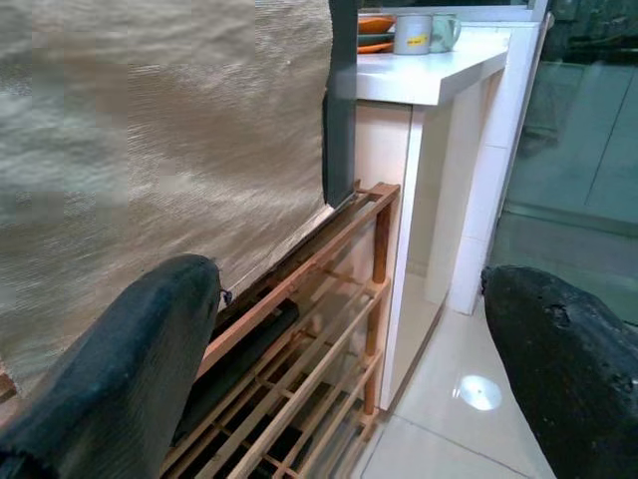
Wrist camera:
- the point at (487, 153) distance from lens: 101.9 cm
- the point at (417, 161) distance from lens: 61.8 cm
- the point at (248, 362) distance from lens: 53.3 cm
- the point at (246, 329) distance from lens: 37.6 cm
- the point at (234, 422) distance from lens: 50.4 cm
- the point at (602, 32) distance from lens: 111.0 cm
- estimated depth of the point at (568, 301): 7.2 cm
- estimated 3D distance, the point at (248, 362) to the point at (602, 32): 126.8 cm
